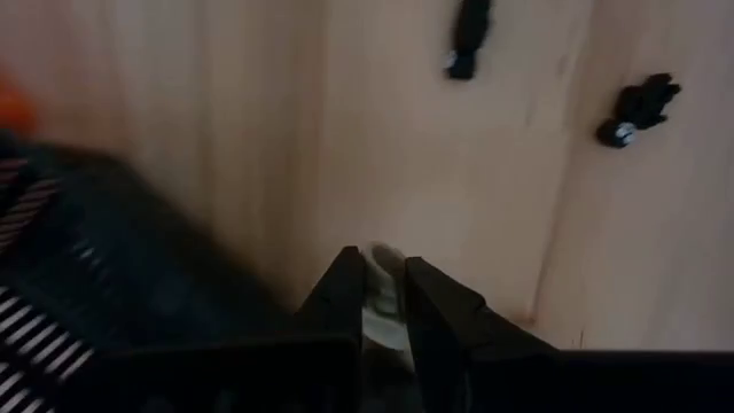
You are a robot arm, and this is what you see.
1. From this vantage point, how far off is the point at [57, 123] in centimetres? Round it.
16
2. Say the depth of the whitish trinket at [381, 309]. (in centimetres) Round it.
11
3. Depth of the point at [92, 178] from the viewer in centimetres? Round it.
14
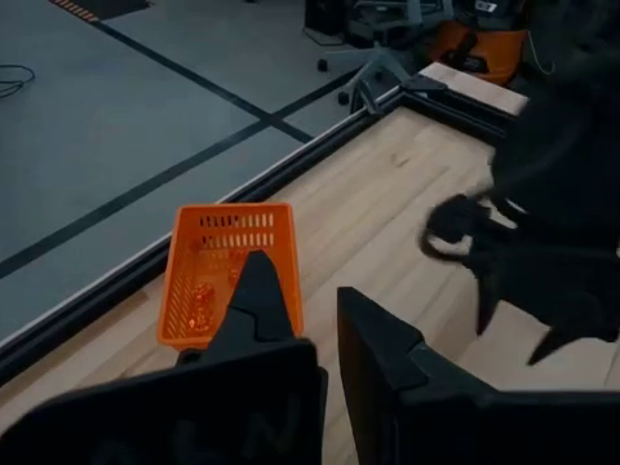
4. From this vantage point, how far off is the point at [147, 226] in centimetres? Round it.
164
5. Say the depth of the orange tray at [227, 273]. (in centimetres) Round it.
43
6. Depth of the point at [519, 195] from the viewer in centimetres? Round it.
21
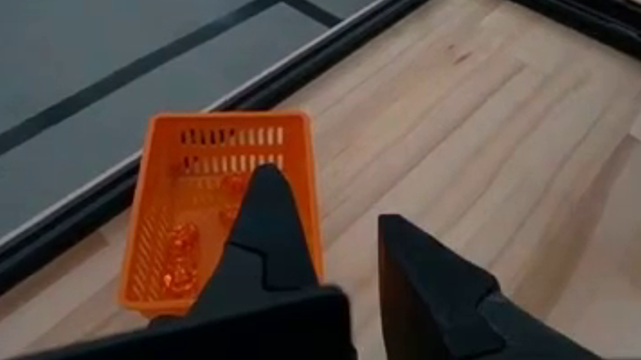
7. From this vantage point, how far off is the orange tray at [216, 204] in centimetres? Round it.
44
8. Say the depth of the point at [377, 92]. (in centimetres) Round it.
54
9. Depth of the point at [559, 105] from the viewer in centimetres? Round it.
54
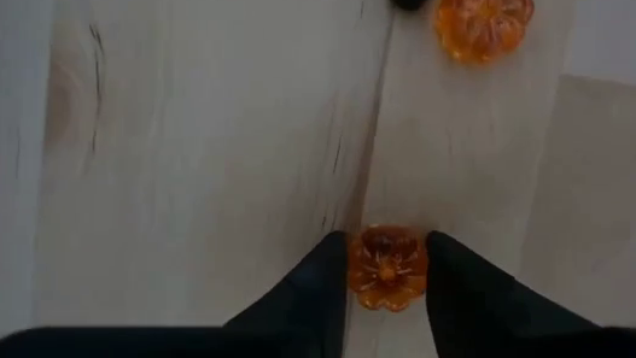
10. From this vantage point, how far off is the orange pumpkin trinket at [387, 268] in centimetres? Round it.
10
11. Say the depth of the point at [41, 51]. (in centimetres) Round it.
11
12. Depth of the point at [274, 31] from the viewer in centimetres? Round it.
11
